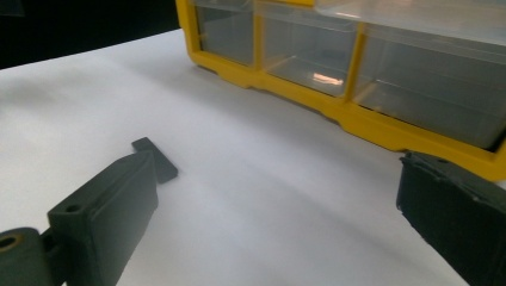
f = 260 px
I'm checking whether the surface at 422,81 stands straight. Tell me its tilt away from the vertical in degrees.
0
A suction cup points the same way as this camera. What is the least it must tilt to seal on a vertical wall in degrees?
38
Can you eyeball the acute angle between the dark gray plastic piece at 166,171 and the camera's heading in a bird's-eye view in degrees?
39
